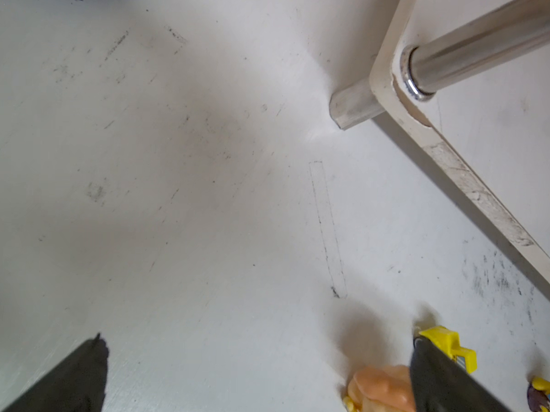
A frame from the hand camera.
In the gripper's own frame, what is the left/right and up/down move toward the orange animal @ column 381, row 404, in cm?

In the end effector's frame, pointing the fingers straight at the orange animal @ column 381, row 404 calls for a shift of 6.8 cm right and 9.1 cm down.

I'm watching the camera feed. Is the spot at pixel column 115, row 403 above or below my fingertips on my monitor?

In the picture, the spot at pixel column 115, row 403 is below the fingertips.

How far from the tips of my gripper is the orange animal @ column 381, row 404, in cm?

The gap from the gripper tips to the orange animal @ column 381, row 404 is around 12.0 cm.

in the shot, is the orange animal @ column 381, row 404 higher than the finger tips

No.

